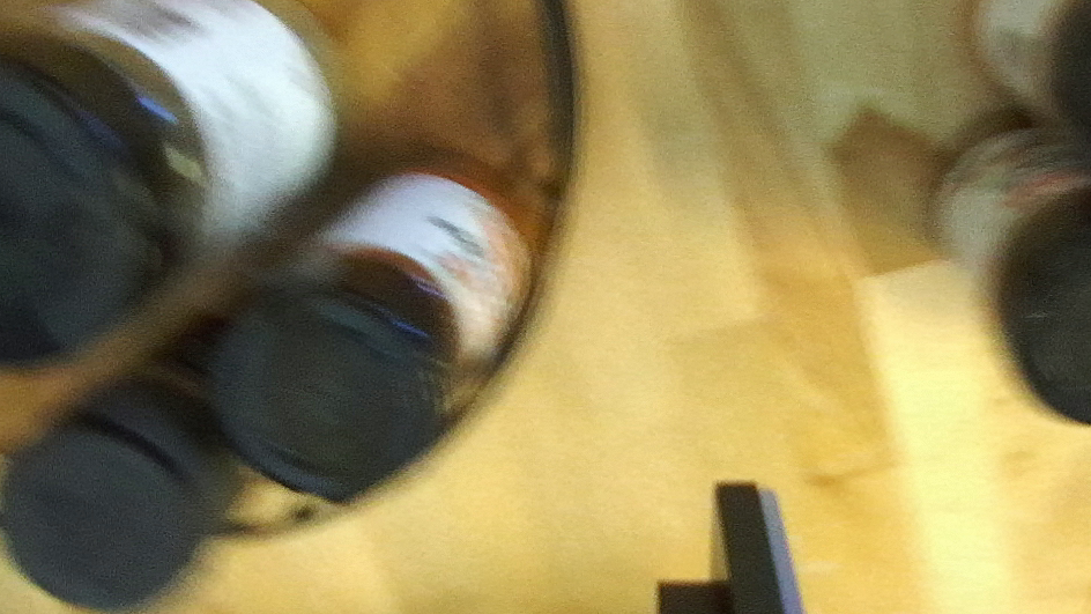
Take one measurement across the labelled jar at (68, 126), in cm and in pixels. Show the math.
Actual span ≈ 4.9 cm
Edge pixels: (31, 22), (135, 310)
Span in the image = √((135 - 31)² + (310 - 22)²) = 306 px
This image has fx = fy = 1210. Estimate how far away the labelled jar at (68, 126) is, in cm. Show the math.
Distance = focal length × actual span / span in the image = 1210 × 4.9 / 306 = 19.4 cm
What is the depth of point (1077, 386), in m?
0.239
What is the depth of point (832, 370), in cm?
35.6
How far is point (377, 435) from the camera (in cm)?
22.5
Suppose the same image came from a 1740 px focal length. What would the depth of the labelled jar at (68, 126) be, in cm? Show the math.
Distance = focal length × actual span / span in the image = 1740 × 4.9 / 306 = 27.9 cm
